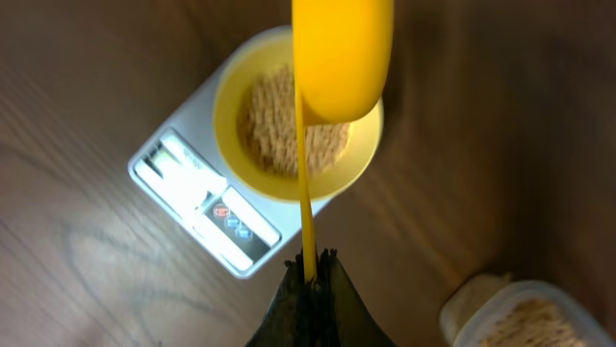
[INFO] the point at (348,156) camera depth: 25.3 centimeters.
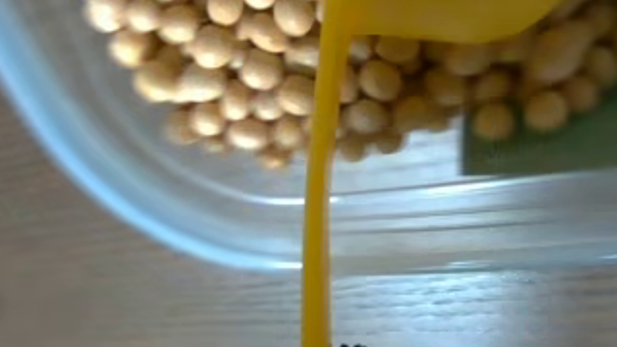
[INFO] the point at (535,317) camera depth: 19.4 centimeters.
